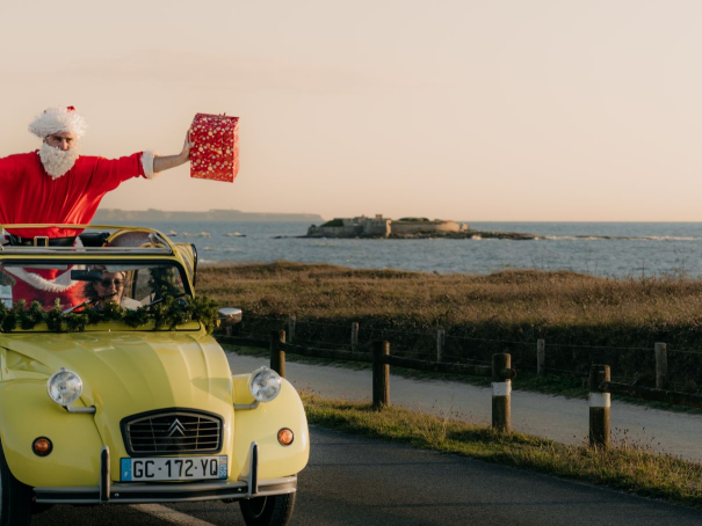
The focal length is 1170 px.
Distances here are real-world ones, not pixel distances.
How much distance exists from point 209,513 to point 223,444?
5.00ft

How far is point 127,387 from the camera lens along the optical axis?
6.63 meters

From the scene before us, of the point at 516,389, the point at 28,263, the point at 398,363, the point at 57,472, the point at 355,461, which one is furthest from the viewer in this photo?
the point at 516,389

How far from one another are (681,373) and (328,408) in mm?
6140

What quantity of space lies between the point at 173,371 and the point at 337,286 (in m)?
36.0

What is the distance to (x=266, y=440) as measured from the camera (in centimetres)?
687

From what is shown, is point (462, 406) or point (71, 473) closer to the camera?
point (71, 473)

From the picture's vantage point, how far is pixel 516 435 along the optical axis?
1200 centimetres

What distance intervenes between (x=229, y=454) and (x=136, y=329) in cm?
146

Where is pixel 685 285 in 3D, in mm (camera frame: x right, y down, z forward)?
(8332, 566, 29729)

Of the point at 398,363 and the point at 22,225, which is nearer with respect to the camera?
the point at 22,225

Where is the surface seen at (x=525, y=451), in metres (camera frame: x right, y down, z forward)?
(1.60, 1.74, 10.93)

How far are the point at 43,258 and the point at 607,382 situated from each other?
17.9ft

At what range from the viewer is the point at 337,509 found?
8.27m

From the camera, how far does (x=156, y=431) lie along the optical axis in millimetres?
6537

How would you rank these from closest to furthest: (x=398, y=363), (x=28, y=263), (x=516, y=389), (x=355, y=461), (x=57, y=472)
(x=57, y=472) → (x=28, y=263) → (x=355, y=461) → (x=398, y=363) → (x=516, y=389)

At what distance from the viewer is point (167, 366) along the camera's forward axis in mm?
6834

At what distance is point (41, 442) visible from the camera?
640 cm

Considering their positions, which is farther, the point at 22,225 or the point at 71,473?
the point at 22,225

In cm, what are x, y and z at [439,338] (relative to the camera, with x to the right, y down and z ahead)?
(152, 131, 2038)

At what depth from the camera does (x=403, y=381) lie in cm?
1856

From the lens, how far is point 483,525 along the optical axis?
25.9 ft

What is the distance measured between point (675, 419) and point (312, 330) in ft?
41.9
